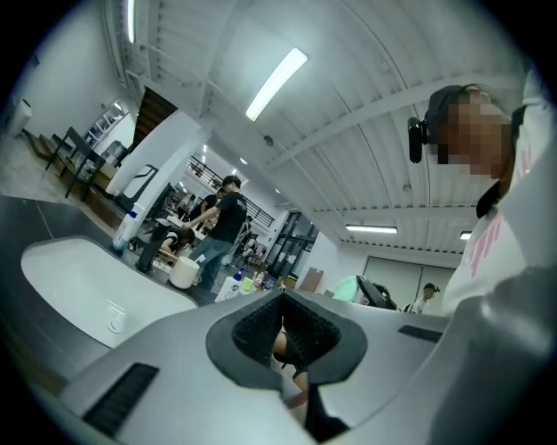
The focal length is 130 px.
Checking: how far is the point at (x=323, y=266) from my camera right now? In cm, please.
463.9 centimeters
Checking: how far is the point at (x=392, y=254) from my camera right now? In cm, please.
320.8 centimeters
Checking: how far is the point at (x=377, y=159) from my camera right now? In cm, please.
152.8 centimeters
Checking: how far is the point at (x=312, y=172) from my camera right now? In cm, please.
250.2 centimeters
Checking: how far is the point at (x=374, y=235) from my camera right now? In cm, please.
324.2 centimeters
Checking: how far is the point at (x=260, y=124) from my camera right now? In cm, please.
198.9 centimeters
